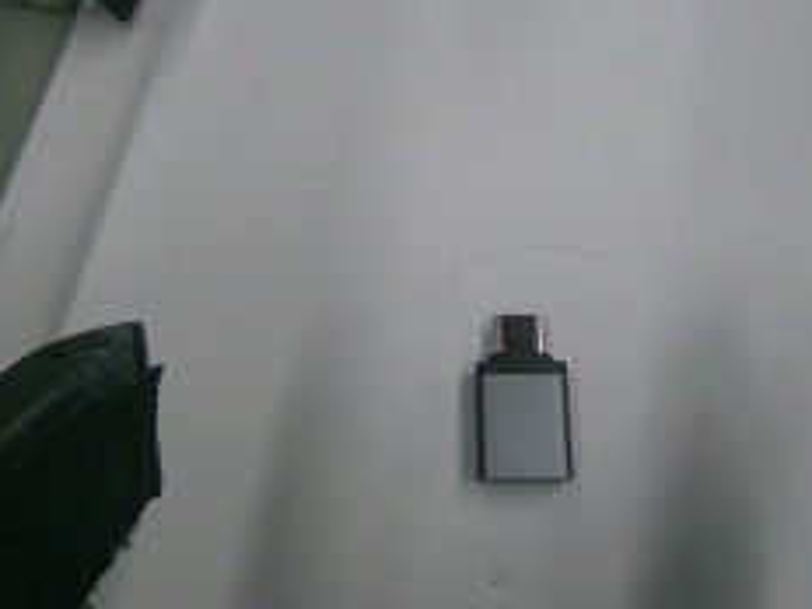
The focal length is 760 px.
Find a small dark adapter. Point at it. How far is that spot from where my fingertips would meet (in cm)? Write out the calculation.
Where the fingertips would meet: at (520, 351), depth ~ 11.4 cm
Small dark adapter: at (523, 446), depth ~ 11.6 cm
Forward = object depth - fingertip depth = 11.6 - 11.4 = 0.2 cm
Right of the fingertips ~ 0.1 cm
Down from the fingertips ~ 1.5 cm
Distance = sqrt(forward**2 + right**2 + down**2) = sqrt(0.2**2 + 0.1**2 + 1.5**2) = 1.5 cm
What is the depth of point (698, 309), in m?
0.130
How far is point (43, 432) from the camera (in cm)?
6.5
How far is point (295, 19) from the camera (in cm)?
14.7
